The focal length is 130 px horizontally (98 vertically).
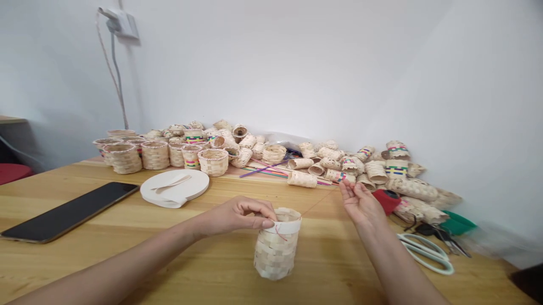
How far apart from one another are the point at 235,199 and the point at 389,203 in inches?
17.89

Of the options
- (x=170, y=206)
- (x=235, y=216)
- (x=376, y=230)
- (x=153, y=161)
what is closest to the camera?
(x=235, y=216)

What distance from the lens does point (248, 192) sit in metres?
0.416

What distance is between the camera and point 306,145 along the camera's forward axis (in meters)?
0.653

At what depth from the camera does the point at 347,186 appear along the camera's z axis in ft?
1.089

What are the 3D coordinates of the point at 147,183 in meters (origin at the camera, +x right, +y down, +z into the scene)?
(-0.322, 0.104, 0.354)

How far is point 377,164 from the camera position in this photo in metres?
0.547

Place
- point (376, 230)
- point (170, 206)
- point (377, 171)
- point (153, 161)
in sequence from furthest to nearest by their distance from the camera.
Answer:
point (377, 171)
point (153, 161)
point (170, 206)
point (376, 230)

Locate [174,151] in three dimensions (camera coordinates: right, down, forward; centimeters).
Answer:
(-32.4, -1.0, 45.7)

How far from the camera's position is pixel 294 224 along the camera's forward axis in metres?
0.204

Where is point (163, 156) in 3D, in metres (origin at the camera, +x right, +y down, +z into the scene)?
(-0.354, 0.015, 0.444)

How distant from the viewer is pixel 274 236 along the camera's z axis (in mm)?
198

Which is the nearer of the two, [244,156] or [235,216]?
[235,216]

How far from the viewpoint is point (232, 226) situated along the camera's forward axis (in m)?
0.186

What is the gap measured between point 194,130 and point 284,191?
0.446m

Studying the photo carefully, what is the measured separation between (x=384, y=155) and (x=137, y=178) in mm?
991

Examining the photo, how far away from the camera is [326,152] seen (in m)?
0.638

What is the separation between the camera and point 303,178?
46.7cm

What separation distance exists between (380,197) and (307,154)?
33.6cm

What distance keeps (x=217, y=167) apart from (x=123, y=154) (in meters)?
0.244

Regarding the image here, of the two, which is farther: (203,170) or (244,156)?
(244,156)

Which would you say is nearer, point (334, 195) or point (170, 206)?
point (170, 206)

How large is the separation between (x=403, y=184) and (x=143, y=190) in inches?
29.40
